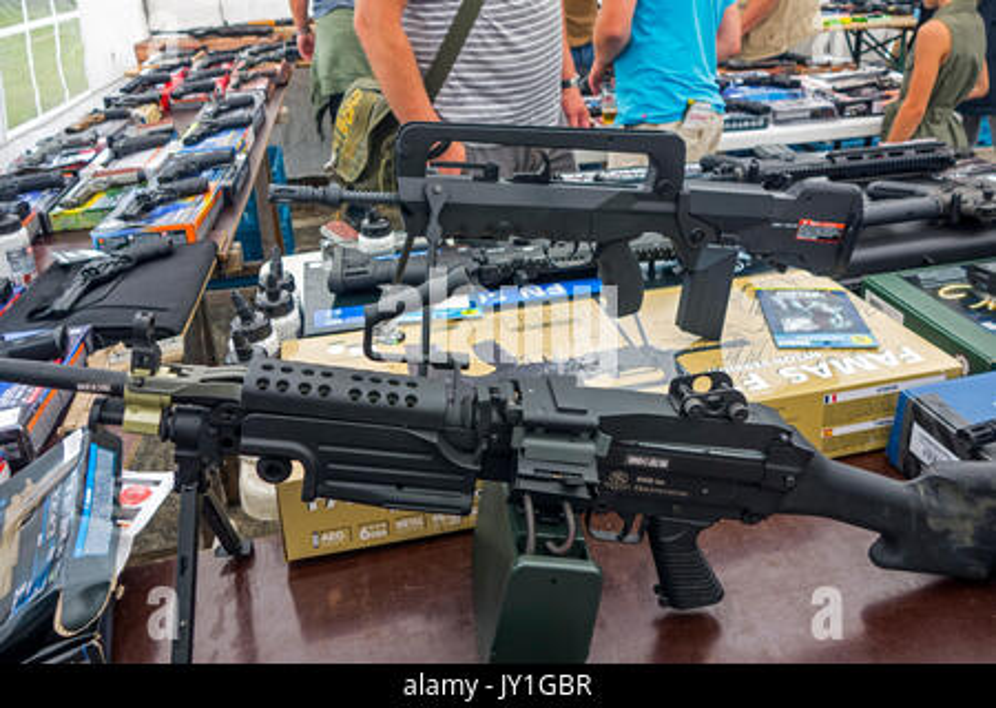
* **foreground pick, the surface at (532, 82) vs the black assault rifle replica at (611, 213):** the black assault rifle replica at (611, 213)
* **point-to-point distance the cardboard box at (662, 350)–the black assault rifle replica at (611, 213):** 0.2 meters
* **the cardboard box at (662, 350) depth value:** 1.3 meters
